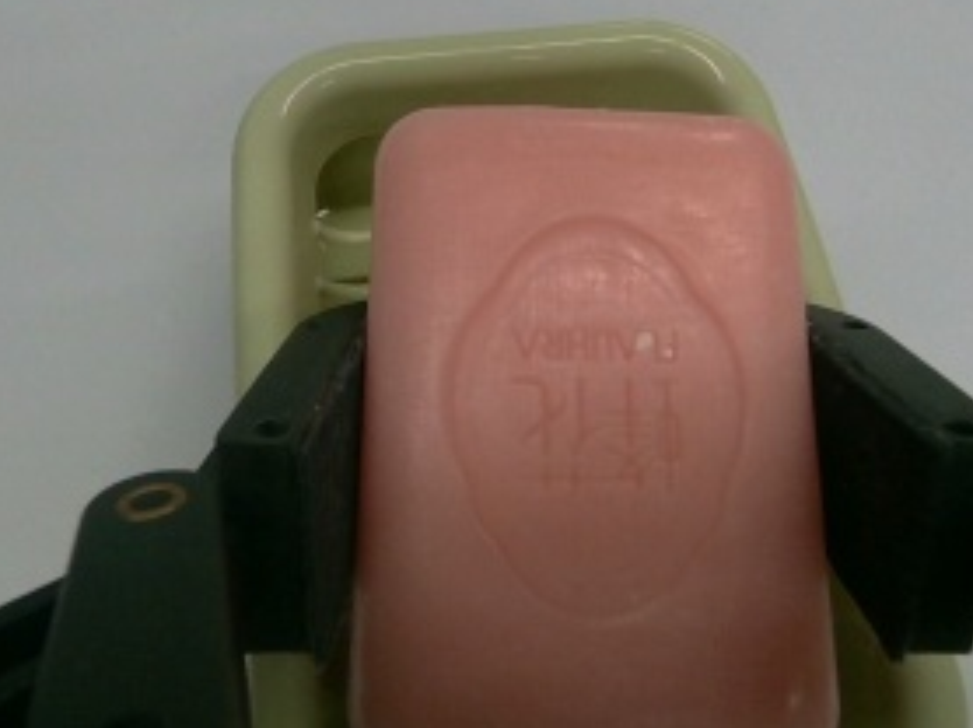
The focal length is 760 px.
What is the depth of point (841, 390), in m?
0.079
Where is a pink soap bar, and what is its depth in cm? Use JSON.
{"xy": [593, 593], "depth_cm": 7.1}
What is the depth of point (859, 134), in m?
0.159
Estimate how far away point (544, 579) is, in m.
0.071
